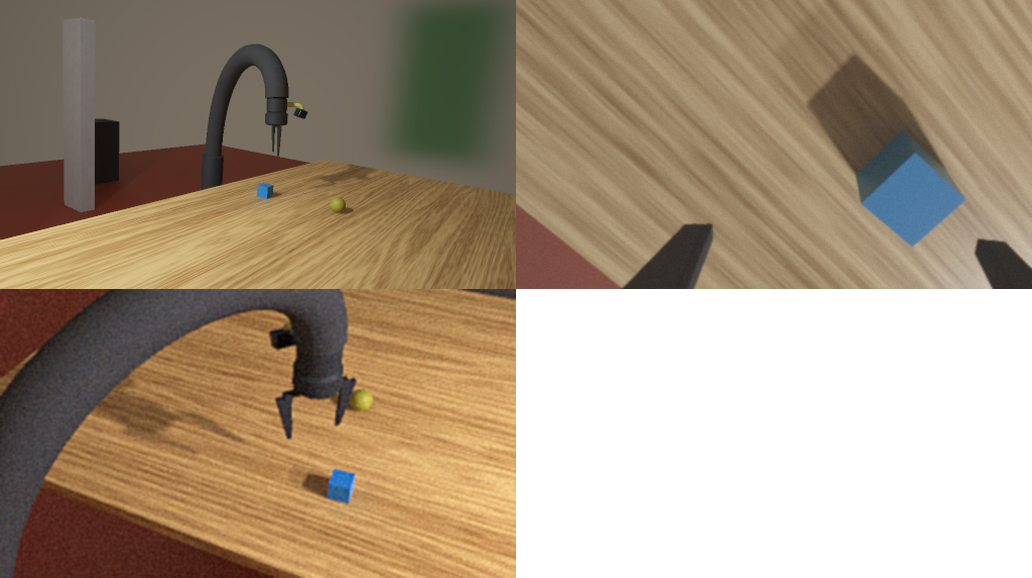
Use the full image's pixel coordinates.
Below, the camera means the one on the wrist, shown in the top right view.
Could you work out how far sideways the hand must move to line up with the block?
right: 3.2 centimetres

Looking at this photo, what's the depth of the block?
21.3 centimetres

